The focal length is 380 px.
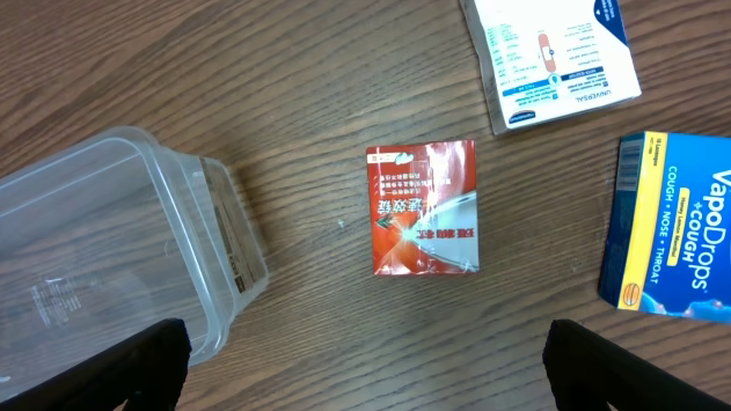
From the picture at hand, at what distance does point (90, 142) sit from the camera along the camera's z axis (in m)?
0.194

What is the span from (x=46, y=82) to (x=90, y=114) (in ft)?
0.157

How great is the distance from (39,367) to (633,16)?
544mm

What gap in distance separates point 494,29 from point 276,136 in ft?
0.546

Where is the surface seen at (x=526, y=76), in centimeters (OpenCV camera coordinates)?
(9.6, -7.7, 22.3)

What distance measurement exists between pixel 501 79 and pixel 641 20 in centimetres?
11.5

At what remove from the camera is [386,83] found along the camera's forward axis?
273mm

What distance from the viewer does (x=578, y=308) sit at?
26.8 centimetres

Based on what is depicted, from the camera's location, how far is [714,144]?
0.222 m

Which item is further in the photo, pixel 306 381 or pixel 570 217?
pixel 306 381

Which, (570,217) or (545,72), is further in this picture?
(570,217)

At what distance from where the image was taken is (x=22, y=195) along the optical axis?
8.40 inches

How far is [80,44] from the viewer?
30.0 centimetres

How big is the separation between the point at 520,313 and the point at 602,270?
63 mm

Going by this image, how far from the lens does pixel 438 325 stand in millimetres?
281

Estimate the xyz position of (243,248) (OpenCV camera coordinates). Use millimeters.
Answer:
(-84, 30, 260)

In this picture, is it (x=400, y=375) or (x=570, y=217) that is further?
(x=400, y=375)

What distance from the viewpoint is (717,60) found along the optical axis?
245mm

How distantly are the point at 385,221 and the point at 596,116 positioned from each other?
162 millimetres

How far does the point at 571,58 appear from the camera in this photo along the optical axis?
0.728ft

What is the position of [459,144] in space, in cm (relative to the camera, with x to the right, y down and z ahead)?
(6.0, -3.9, 24.0)
